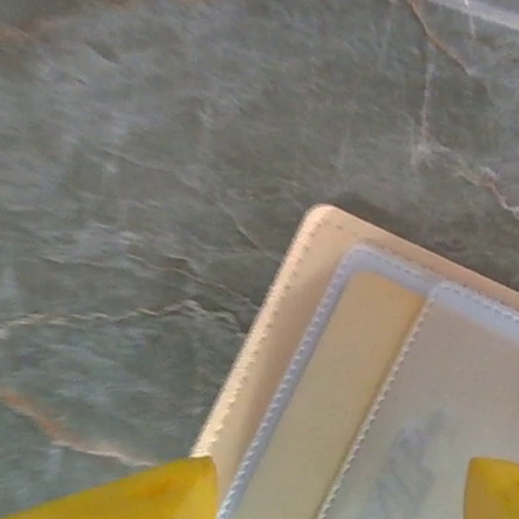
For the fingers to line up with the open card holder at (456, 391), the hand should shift 2 cm to the right.
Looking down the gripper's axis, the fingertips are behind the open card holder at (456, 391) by 3 cm.
